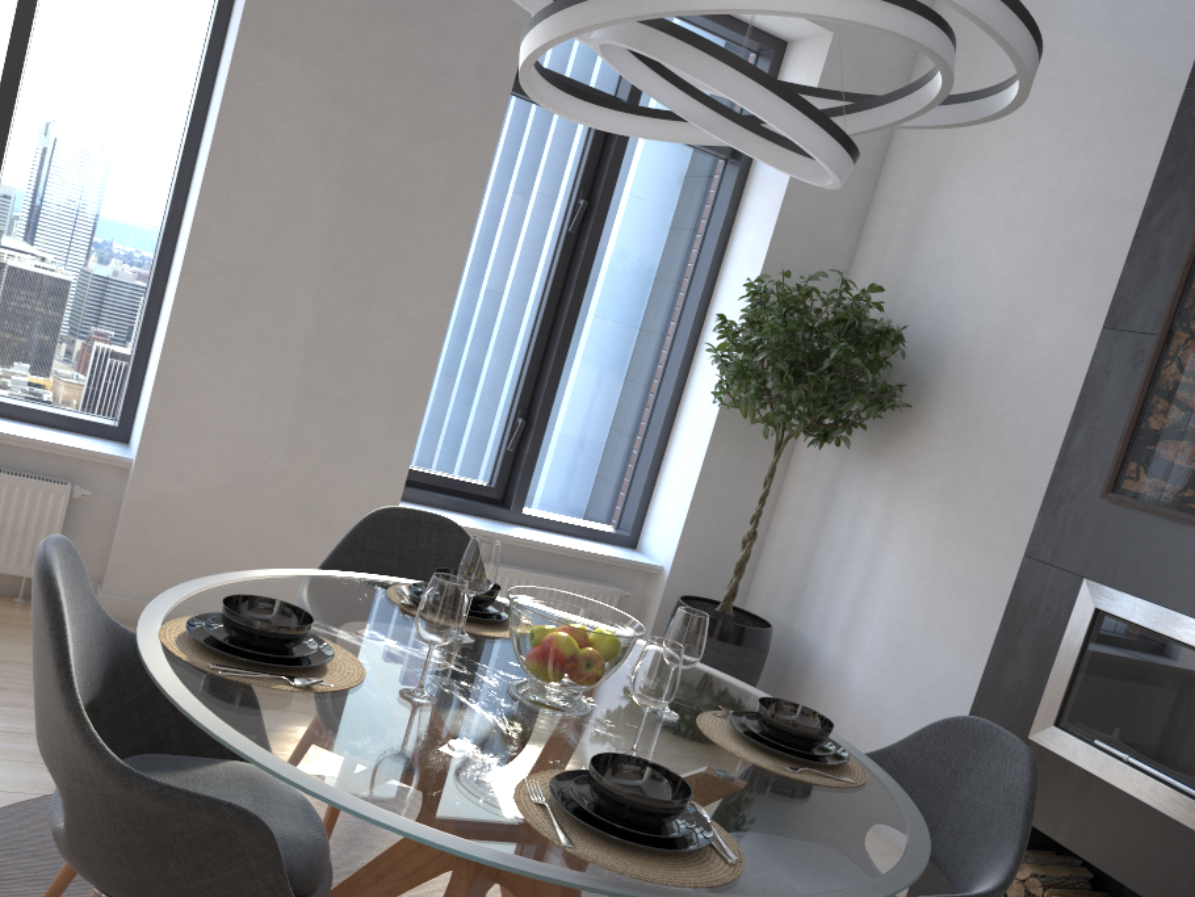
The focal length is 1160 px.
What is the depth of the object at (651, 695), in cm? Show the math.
Opposite edges: (678, 662), (631, 755)
Real size: about 18.0 cm
Apparent size = sqrt((678 - 631)^2 + (755 - 662)^2) = 104 px
Distance = focal length * real size / apparent size = 1160 * 18.0 / 104 = 200.8 cm
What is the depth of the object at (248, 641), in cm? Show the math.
Opposite edges: (189, 618), (333, 652)
Real size: about 25.8 cm
Apparent size = sqrt((333 - 189)^2 + (652 - 618)^2) = 148 px
Distance = focal length * real size / apparent size = 1160 * 25.8 / 148 = 202.2 cm
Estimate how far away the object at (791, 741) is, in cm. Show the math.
Opposite edges: (728, 720), (849, 758)
Real size: about 25.8 cm
Apparent size = sqrt((849 - 728)^2 + (758 - 720)^2) = 127 px
Distance = focal length * real size / apparent size = 1160 * 25.8 / 127 = 235.7 cm
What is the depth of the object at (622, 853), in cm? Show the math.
Opposite edges: (514, 798), (742, 871)
Real size: about 36.0 cm
Apparent size = sqrt((742 - 514)^2 + (871 - 798)^2) = 239 px
Distance = focal length * real size / apparent size = 1160 * 36.0 / 239 = 174.7 cm
